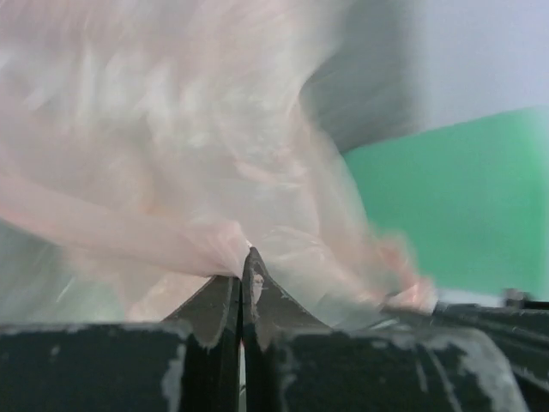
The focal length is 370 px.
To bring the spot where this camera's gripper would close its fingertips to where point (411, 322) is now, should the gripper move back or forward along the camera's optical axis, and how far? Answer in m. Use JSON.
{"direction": "forward", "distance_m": 0.050}

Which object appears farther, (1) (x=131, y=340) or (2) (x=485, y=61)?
(2) (x=485, y=61)

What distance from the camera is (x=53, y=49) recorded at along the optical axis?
1.166 feet

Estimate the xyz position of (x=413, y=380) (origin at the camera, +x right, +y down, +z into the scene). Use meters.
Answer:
(0.011, 0.014, 0.031)

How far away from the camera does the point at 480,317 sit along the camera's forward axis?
7.79 inches

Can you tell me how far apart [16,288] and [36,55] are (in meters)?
0.229

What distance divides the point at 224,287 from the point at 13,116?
353 mm

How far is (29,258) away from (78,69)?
19.8 cm

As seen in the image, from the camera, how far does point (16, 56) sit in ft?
1.108

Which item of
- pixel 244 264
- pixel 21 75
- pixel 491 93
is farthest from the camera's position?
pixel 491 93

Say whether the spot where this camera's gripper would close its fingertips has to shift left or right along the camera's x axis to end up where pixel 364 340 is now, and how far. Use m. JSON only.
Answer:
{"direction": "right", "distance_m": 0.021}

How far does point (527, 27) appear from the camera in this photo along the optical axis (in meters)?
0.697

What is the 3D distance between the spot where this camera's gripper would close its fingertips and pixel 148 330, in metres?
0.117

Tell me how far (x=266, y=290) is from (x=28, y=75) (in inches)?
14.70

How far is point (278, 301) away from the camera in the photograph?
0.089 metres

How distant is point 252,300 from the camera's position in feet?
0.294

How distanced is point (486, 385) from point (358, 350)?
0.010 metres

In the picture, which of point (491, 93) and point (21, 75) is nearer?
point (21, 75)

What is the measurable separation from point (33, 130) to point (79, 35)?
111 mm

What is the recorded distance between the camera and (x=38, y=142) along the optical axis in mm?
346

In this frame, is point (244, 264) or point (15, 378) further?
point (244, 264)

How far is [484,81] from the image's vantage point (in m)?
0.740

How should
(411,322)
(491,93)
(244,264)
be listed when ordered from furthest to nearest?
1. (491,93)
2. (411,322)
3. (244,264)

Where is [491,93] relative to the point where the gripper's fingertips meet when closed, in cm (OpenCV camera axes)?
(42.5, -23.3, 58.7)

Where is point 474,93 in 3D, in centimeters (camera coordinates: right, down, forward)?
(39.2, -22.2, 75.6)

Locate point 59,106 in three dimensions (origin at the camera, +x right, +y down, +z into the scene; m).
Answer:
(-0.216, -0.100, 0.355)

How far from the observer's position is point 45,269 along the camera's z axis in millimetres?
354
